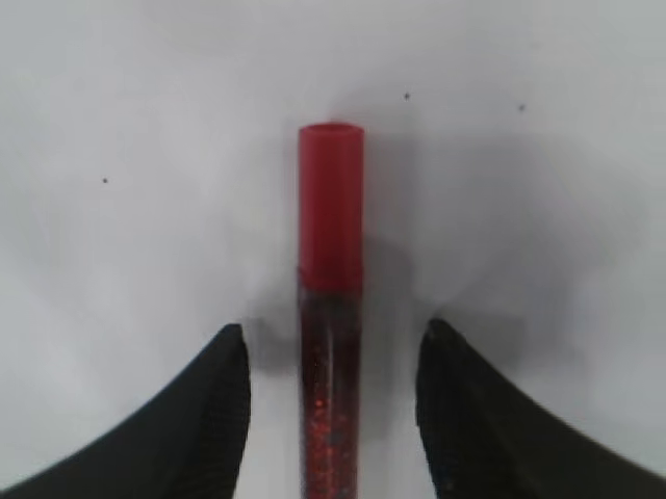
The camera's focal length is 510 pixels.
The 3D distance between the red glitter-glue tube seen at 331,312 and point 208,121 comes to 5 centimetres.
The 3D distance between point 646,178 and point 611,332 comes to 4 centimetres.
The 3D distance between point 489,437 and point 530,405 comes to 1 centimetre.
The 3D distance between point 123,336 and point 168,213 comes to 4 centimetres.
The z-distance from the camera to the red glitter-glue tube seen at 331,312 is 10 centimetres.
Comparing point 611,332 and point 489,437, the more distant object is point 611,332.
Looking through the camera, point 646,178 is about 10 centimetres away.
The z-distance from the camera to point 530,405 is 8 centimetres.
